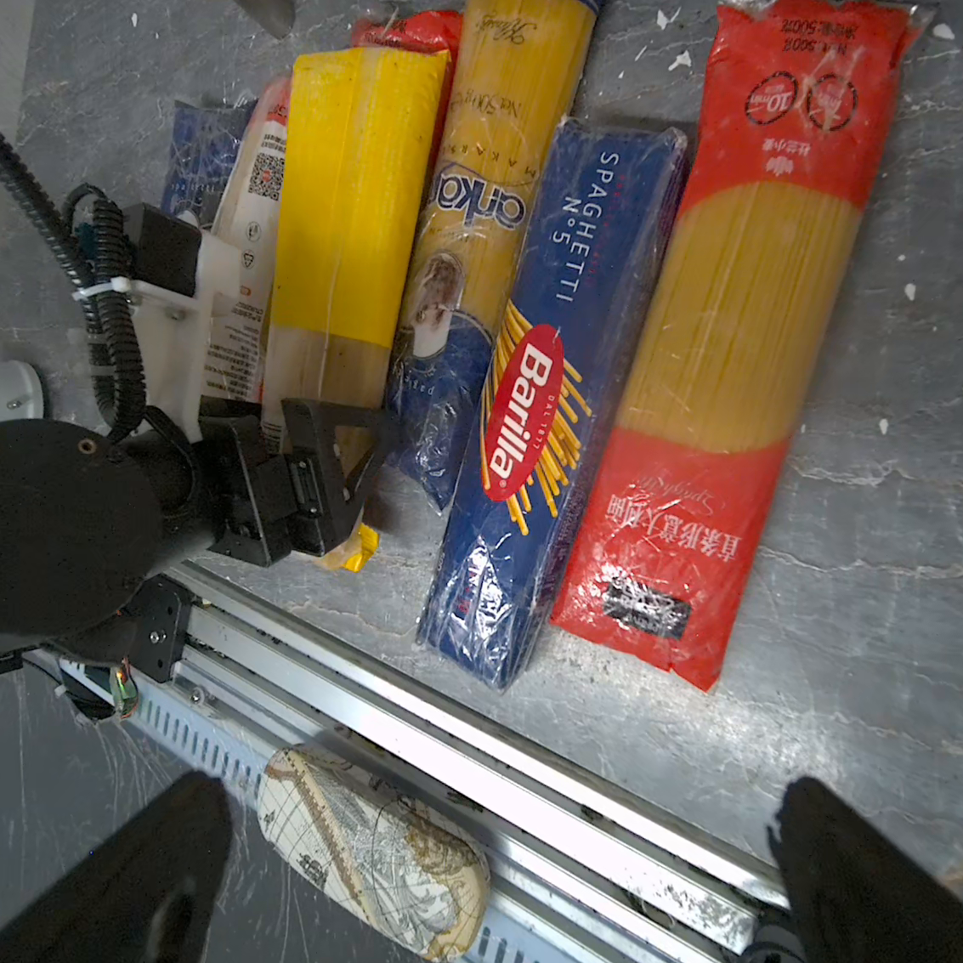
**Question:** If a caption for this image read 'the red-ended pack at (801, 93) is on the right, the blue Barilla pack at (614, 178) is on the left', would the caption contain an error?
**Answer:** No.

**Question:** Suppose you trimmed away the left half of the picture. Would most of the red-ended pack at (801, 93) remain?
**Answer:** Yes.

